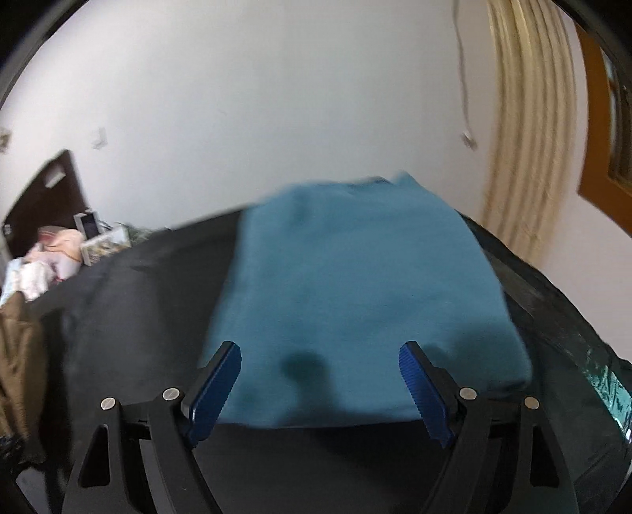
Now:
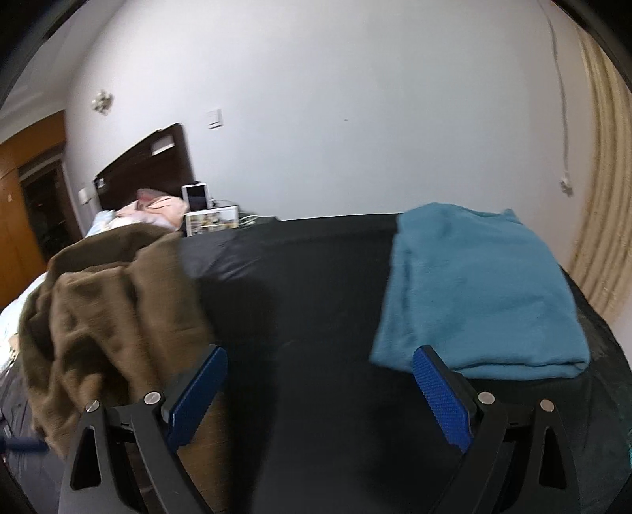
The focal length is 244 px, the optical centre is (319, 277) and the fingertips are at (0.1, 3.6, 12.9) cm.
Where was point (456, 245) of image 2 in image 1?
[315, 237]
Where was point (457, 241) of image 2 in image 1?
[317, 231]
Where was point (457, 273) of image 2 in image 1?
[311, 277]
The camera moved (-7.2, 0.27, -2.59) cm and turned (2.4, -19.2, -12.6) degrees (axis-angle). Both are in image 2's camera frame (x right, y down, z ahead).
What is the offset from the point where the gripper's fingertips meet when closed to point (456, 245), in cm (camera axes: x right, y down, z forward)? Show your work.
In image 1: (315, 237)
Lens distortion: too large to triangulate
Depth by eye ≈ 27.3 cm
Right of the camera ≈ 17.4 cm
Down from the camera ≈ -4.0 cm
From the fingertips = (right, down, depth) − fingertips = (17.4, -4.0, 27.3) − (0.1, 3.6, 12.9) = (17.3, -7.6, 14.4) cm
Between the fingers? no
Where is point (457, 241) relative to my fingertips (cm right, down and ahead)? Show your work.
In image 1: (317, 231)
Lens distortion: too large to triangulate
Depth by eye ≈ 27.8 cm
Right of the camera ≈ 18.0 cm
Down from the camera ≈ -4.6 cm
From the fingertips = (right, down, depth) − fingertips = (18.0, -4.6, 27.8) − (0.1, 3.6, 12.9) = (17.9, -8.2, 14.9) cm
Between the fingers? no
